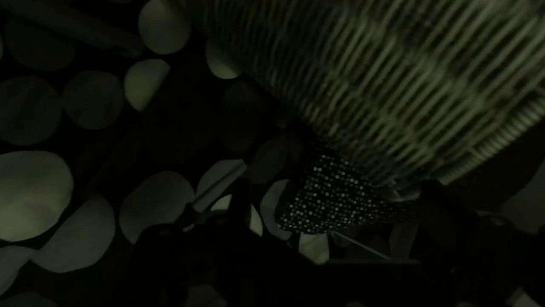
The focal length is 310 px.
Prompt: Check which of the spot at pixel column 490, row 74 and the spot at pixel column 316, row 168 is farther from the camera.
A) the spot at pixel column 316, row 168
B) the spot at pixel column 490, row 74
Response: A

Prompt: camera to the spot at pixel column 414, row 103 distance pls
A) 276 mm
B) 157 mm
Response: B

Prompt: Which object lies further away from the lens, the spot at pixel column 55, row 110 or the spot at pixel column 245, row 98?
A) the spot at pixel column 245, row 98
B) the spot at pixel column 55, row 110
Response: A

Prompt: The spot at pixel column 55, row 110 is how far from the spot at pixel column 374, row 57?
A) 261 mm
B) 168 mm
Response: A

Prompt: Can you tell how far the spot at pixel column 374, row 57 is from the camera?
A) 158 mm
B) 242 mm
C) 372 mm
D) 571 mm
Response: A

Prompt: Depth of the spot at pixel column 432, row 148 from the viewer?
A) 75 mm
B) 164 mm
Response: B

